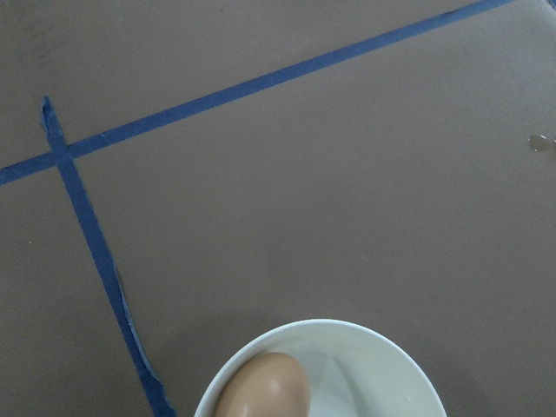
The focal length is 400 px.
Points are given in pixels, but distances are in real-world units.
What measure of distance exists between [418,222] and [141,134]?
188mm

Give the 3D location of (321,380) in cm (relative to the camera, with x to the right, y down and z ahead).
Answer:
(2.4, 9.5, 22.6)

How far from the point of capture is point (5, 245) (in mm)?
228

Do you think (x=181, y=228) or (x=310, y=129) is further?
(x=310, y=129)

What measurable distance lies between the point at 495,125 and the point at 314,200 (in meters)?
0.15

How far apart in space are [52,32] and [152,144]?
0.346ft

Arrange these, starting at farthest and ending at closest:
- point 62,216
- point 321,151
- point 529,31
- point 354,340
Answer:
point 529,31 → point 321,151 → point 62,216 → point 354,340

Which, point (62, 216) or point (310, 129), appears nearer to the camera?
point (62, 216)

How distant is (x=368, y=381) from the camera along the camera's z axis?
0.22 meters

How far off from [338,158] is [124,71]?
0.15 meters

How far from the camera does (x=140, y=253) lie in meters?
0.24

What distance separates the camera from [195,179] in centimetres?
25.4

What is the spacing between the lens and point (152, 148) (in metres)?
0.26

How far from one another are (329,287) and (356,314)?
23mm

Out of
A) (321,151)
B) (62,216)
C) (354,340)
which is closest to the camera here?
(354,340)

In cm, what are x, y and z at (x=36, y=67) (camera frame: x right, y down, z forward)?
(-15.6, -9.3, 26.0)

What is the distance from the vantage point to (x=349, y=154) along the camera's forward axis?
0.27 meters

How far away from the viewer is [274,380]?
0.20 meters

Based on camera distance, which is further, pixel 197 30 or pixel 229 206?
pixel 197 30

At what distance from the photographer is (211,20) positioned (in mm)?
288

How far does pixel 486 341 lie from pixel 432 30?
0.754 ft

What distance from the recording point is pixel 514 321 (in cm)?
25.6

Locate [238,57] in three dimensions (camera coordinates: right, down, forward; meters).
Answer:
(-0.028, -0.107, 0.282)
